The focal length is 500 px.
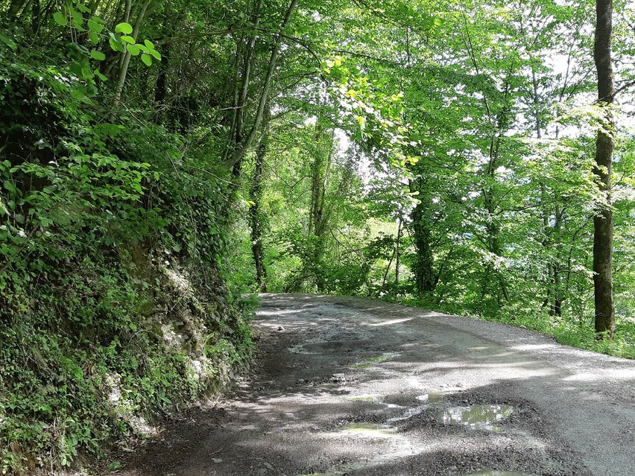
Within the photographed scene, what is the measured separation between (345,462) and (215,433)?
170cm

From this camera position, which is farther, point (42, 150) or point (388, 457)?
point (42, 150)

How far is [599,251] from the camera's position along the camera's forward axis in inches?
444

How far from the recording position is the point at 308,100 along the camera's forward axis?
17549 mm

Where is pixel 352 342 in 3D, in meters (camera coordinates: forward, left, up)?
(10.26, -0.71, -2.13)

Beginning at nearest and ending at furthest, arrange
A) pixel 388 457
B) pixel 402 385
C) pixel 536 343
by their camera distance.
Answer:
pixel 388 457 < pixel 402 385 < pixel 536 343

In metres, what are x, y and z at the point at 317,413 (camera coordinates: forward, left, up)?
(6.06, 0.00, -2.12)

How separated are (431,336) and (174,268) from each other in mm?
5627

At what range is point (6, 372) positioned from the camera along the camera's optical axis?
4.19 meters

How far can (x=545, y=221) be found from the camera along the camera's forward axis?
17.3m

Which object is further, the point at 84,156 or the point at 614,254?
the point at 614,254

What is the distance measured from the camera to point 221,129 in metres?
10.1

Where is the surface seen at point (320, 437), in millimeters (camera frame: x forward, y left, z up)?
(5290, -32, -2098)

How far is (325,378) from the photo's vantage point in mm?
7655

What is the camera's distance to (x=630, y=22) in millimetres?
16001

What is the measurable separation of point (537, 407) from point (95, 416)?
4.62 metres

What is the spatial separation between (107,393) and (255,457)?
5.33 ft

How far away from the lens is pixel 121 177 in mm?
5286

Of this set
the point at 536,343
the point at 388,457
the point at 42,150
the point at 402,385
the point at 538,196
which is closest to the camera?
the point at 388,457

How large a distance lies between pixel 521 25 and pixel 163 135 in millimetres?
16904

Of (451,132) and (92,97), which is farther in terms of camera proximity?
(451,132)

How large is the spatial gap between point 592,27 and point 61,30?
19.2 meters

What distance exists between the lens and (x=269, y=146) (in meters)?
20.9
